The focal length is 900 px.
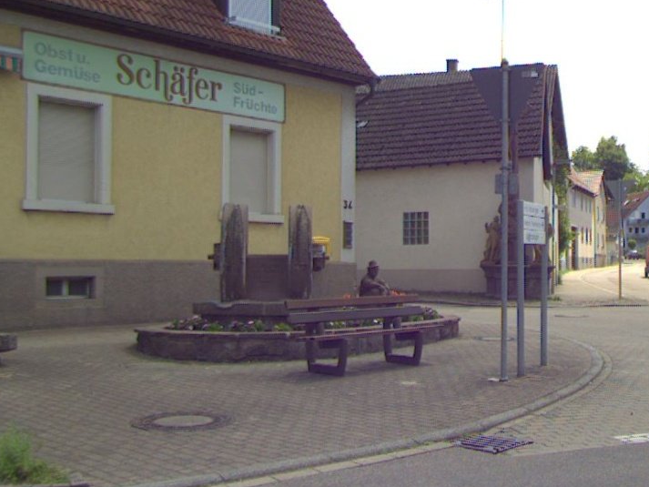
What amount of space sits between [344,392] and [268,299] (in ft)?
12.0

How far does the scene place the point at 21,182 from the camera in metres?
14.3

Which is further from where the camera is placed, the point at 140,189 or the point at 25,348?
the point at 140,189

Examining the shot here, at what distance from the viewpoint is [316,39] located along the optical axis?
18.3m

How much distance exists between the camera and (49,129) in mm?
14826

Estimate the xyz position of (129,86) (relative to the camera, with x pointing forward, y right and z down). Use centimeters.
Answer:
(1547, -310, -247)

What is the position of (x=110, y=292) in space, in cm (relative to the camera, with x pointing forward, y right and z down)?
(1522, -334, 76)

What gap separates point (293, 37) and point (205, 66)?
215 centimetres

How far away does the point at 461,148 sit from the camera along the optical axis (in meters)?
26.7

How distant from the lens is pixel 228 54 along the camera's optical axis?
1680 centimetres

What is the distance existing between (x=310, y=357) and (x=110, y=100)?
7.10 meters

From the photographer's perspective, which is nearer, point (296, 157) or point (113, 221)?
point (113, 221)

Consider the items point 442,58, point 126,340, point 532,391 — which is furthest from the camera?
point 442,58

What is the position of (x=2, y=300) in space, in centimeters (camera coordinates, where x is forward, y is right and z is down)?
(1407, -459, 81)

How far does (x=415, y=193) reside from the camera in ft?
91.9

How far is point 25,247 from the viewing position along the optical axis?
1439 cm

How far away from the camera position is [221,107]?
16708mm

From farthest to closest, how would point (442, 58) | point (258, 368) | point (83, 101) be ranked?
point (442, 58) > point (83, 101) > point (258, 368)

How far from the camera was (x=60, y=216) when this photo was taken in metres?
14.7

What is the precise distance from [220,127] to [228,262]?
523cm

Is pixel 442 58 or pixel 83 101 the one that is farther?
pixel 442 58

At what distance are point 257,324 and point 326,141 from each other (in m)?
7.62

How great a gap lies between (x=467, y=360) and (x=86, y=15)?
8404 mm
